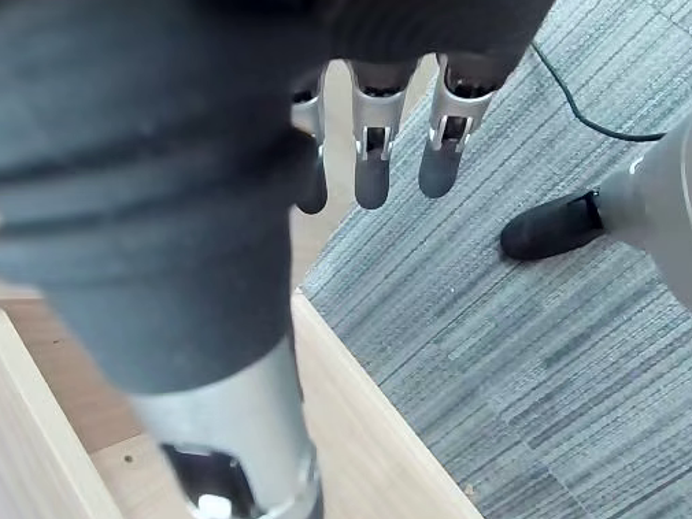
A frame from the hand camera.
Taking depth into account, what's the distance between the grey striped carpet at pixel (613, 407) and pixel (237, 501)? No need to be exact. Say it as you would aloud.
Twenty-four inches

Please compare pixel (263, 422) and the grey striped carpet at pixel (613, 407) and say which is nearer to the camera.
Pixel (263, 422)

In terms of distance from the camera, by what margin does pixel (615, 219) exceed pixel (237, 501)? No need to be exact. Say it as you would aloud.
Seventeen inches

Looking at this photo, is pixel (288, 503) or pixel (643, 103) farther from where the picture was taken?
Pixel (643, 103)

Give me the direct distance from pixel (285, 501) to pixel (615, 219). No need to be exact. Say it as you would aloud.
Twenty-one inches

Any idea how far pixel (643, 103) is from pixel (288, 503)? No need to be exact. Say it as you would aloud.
Twenty-five inches

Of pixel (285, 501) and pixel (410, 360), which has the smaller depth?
Pixel (285, 501)

